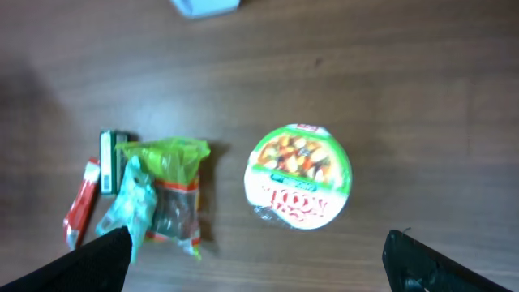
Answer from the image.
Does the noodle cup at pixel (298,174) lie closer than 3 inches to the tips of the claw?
no
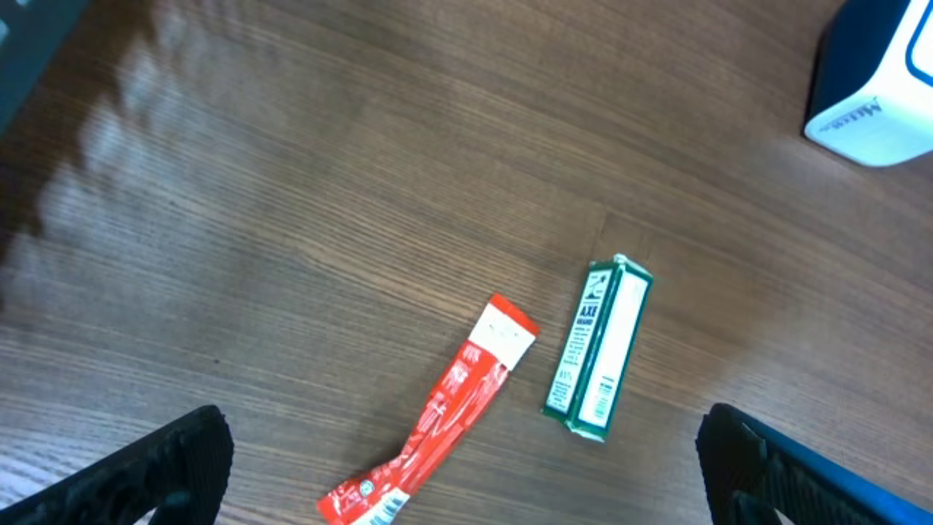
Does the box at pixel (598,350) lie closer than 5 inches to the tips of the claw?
no
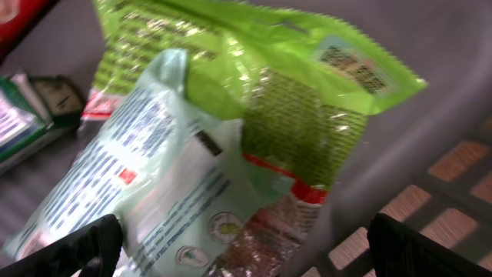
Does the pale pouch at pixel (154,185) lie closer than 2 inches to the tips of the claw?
yes
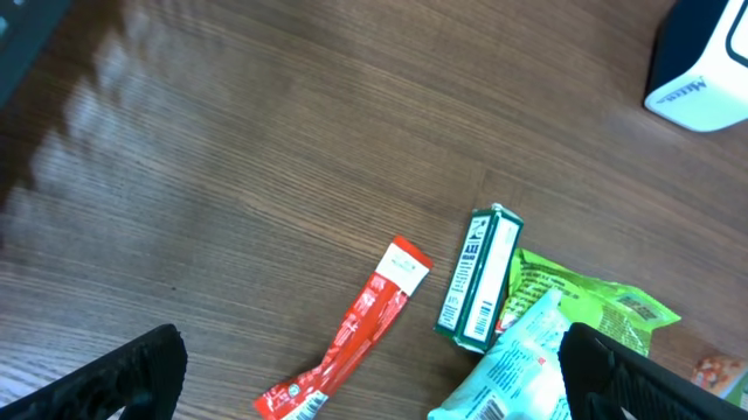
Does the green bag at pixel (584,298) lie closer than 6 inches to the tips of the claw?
no
